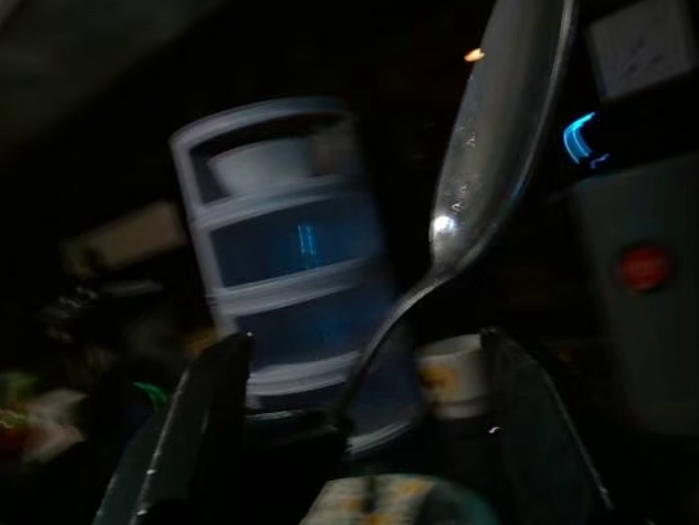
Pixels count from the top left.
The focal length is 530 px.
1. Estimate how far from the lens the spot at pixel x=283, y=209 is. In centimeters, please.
57.0 centimeters.
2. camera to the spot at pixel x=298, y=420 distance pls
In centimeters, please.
12.9 centimeters.
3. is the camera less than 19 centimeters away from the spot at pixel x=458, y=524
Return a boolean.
False
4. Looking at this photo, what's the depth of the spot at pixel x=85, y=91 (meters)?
0.855 meters.
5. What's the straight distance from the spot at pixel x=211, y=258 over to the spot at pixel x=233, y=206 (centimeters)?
7.1 centimeters.
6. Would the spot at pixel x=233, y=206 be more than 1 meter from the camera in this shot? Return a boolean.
False
